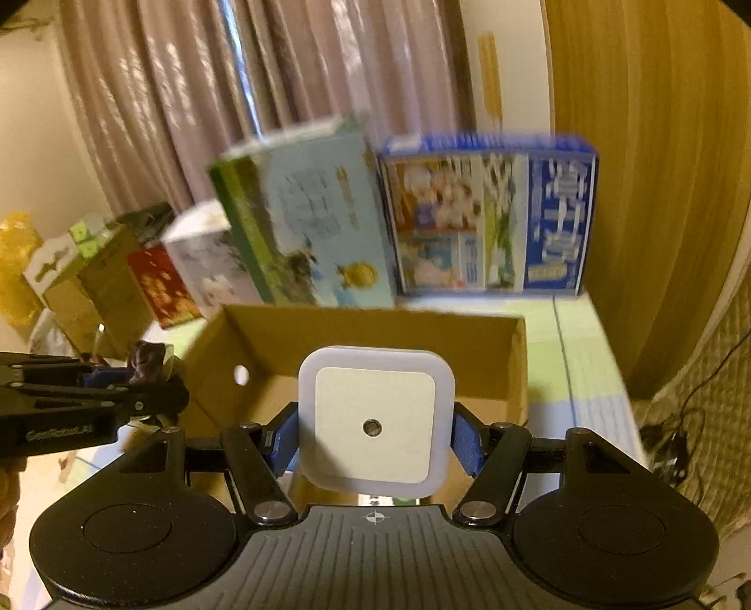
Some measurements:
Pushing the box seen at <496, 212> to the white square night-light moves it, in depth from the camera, closer
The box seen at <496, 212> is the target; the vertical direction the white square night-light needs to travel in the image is up.
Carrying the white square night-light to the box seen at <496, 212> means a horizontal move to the right in the frame.
